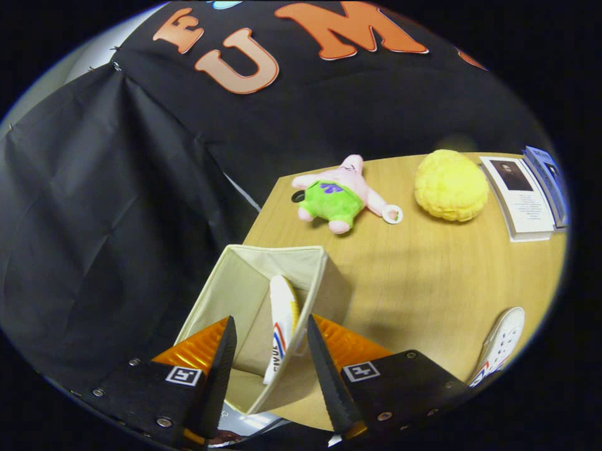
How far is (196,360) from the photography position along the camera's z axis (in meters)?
0.077

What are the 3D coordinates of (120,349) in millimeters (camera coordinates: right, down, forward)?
(-746, 622, 451)

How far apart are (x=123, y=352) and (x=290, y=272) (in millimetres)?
912

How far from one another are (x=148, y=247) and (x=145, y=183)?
31.4 centimetres

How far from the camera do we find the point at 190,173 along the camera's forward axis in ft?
2.703

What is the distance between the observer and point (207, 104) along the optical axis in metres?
0.668

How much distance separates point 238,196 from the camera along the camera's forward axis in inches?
41.51

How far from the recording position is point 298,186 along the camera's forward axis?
1.696 ft

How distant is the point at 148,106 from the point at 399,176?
43.27 inches

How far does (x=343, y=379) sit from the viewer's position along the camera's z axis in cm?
6.3

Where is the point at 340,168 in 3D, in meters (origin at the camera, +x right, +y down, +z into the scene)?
(0.106, -0.169, 0.514)

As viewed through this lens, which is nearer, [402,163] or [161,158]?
[402,163]

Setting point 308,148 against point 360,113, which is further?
point 308,148

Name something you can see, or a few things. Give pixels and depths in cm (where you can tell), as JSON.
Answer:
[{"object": "yellow ball", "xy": [449, 185]}, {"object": "table", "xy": [426, 282], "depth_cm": 31.1}, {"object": "plush toy", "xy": [341, 193], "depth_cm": 43.4}, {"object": "storage box", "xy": [263, 295], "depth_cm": 42.3}]

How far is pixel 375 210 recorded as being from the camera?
46.7 centimetres

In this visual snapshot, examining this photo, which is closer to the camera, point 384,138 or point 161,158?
point 384,138

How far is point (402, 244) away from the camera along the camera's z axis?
0.391 meters

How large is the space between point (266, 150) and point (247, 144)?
0.096 metres
